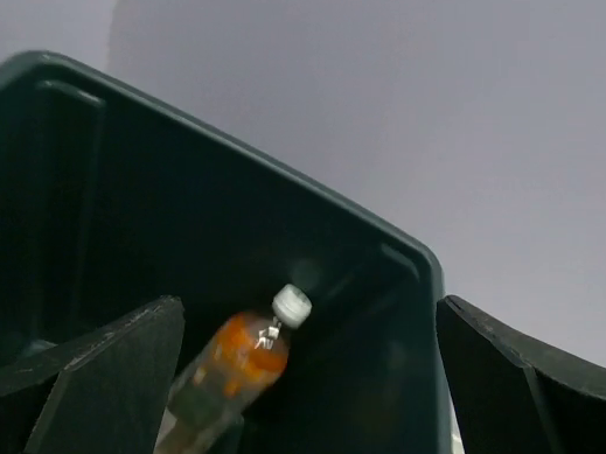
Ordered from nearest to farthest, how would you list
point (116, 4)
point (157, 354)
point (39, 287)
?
point (157, 354), point (39, 287), point (116, 4)

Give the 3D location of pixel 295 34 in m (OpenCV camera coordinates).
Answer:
(-0.006, -0.167, 0.405)

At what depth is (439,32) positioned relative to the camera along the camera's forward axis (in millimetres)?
365

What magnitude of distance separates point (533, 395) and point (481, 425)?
0.105 ft

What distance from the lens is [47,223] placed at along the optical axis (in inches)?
14.42

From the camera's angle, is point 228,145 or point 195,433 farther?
point 195,433

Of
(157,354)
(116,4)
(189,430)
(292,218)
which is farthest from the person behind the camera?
(116,4)

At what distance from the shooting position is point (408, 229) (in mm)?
485

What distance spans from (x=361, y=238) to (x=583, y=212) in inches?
8.81

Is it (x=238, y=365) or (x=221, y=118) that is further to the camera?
(x=221, y=118)

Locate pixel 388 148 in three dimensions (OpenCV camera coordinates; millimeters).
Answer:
(82, -75, 439)

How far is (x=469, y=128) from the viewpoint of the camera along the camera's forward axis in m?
0.40

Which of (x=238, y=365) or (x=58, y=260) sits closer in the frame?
(x=238, y=365)

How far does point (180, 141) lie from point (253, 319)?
157mm

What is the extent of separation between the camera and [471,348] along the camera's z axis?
11.4 centimetres

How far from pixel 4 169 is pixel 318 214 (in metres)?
0.21

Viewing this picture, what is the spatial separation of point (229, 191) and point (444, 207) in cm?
22.7

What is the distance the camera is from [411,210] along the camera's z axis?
1.540ft

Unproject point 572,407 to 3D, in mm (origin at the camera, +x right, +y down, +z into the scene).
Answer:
(41, 28, 66)

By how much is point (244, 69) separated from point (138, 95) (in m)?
0.16

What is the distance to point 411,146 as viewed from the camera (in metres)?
0.43

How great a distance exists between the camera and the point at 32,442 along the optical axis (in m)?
0.07

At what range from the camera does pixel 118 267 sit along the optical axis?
1.323 feet
